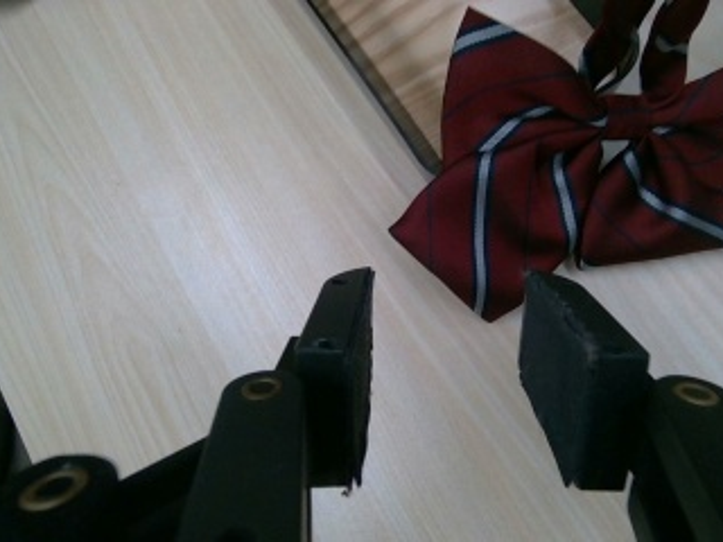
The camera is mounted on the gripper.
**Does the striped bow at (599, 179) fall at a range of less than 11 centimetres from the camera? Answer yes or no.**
no

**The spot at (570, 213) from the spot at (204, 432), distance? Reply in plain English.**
The distance of the spot at (570, 213) from the spot at (204, 432) is about 18.5 centimetres.

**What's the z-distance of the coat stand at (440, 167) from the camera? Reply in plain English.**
No coat stand in view, so I can't say.

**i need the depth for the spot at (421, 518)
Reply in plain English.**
Measured from the camera, the spot at (421, 518) is 20.5 centimetres away.

